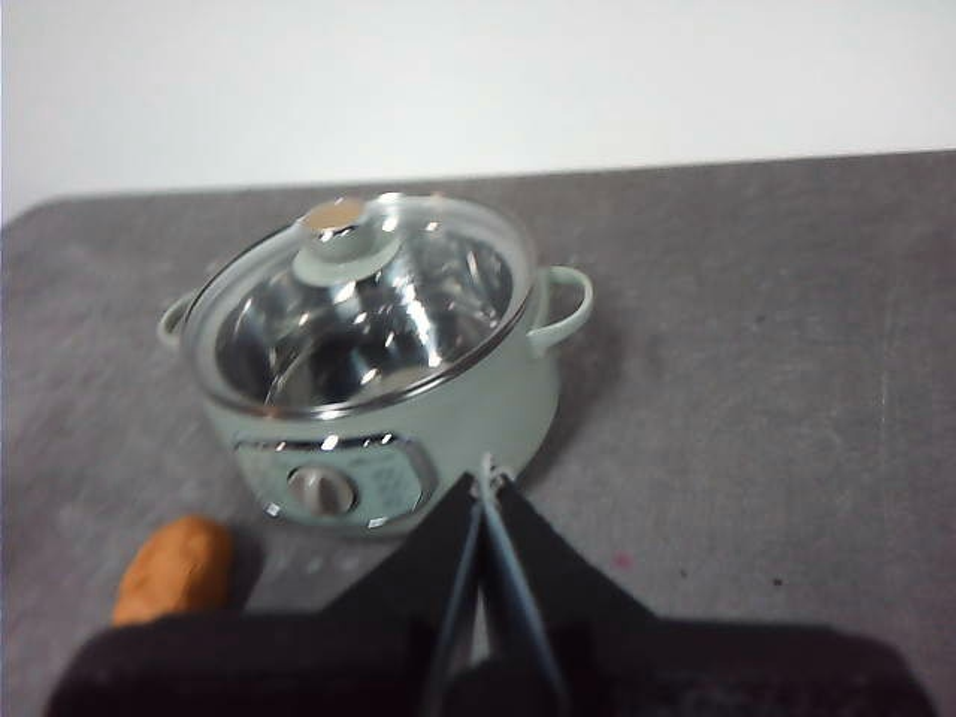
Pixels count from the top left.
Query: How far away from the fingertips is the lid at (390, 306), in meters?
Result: Right now, the lid at (390, 306) is 0.417 meters from the gripper tips.
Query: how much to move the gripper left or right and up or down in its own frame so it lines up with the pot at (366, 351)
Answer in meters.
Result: The sideways and vertical offset from the gripper's axis to the pot at (366, 351) is 0.101 meters to the left and 0.126 meters down.
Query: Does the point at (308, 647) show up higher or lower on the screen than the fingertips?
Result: The point at (308, 647) is lower in the picture.
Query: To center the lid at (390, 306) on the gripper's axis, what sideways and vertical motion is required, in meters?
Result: The alignment correction needed for the lid at (390, 306) in the gripper frame is 0.078 meters to the left and 0.085 meters down.
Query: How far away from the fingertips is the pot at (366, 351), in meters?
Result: Right now, the pot at (366, 351) is 0.437 meters from the gripper tips.
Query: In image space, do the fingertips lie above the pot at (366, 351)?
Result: No.
